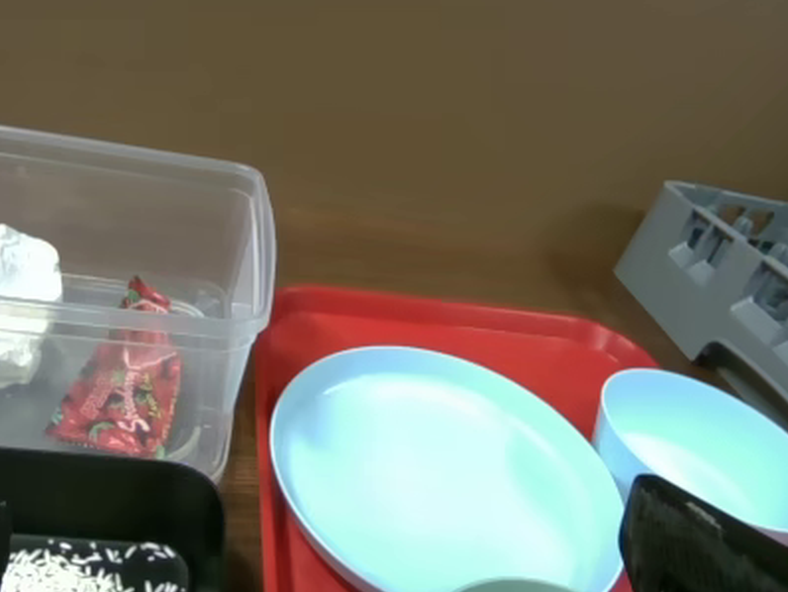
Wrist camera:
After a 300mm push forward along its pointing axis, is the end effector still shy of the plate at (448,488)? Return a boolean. False
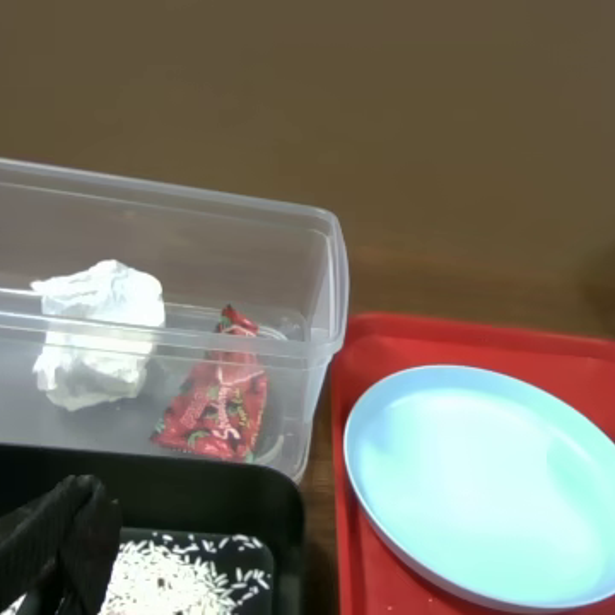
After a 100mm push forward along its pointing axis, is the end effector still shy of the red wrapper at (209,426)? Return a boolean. True
